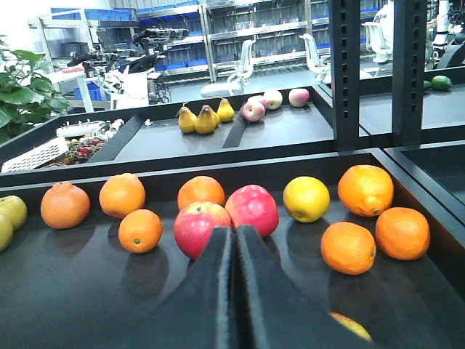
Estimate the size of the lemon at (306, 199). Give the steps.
True size ≈ 8.3 cm
Opposite edges: (283, 199), (330, 199)
Apparent size = 330 − 283 = 47 px
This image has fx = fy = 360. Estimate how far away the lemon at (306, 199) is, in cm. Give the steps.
Distance from the camera = focal length × true size ÷ apparent size = 360 × 8.3 ÷ 47 = 63.6 cm
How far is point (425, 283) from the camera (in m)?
0.49
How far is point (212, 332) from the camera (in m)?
0.06
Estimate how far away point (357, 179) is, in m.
0.64
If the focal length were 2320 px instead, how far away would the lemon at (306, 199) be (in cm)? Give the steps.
Distance from the camera = focal length × true size ÷ apparent size = 2320 × 8.3 ÷ 47 = 409.7 cm
